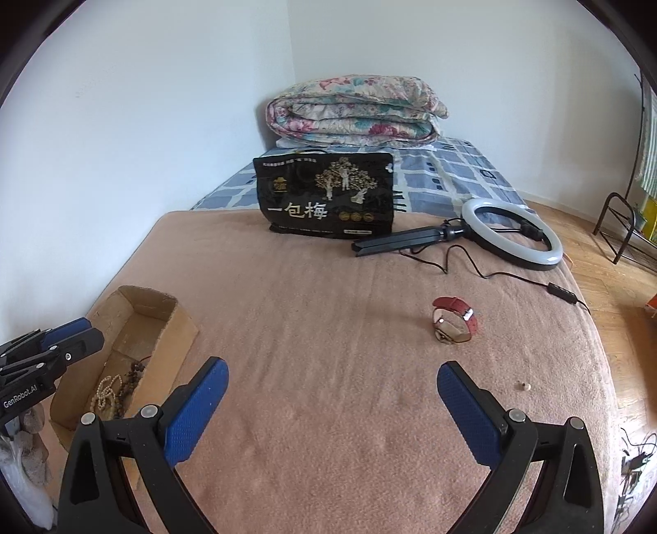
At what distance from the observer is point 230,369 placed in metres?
0.274

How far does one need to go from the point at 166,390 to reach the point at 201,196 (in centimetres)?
65.5

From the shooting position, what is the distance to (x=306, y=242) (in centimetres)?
44.3

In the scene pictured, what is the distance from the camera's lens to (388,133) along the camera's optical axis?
87.1cm

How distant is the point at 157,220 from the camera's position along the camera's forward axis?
0.548 meters

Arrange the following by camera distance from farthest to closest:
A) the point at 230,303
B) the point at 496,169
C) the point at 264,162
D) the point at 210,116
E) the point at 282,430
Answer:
the point at 496,169, the point at 210,116, the point at 264,162, the point at 230,303, the point at 282,430

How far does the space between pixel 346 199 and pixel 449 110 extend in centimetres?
125.5

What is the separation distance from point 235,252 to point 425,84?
0.940 metres

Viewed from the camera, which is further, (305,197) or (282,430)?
(305,197)

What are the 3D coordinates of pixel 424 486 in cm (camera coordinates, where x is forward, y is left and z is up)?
(16.8, -8.7, -18.6)

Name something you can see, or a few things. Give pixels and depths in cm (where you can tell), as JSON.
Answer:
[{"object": "ring light", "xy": [511, 232]}, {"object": "blanket", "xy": [328, 287], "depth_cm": 36.1}, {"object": "black snack bag", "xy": [326, 195], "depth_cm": 39.4}, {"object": "small bead", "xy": [524, 385], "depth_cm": 21.7}, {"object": "folded floral quilt", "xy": [353, 111], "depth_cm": 83.8}, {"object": "pearl strand", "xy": [107, 390]}]

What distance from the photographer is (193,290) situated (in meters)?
0.375

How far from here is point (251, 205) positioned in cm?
59.2

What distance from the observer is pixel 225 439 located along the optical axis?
21.3cm

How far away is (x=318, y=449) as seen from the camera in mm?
207

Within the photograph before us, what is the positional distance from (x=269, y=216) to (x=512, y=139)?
5.031ft

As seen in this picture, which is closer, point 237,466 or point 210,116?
point 237,466

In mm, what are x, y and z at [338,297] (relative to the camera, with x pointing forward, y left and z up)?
(346, -11, -16)
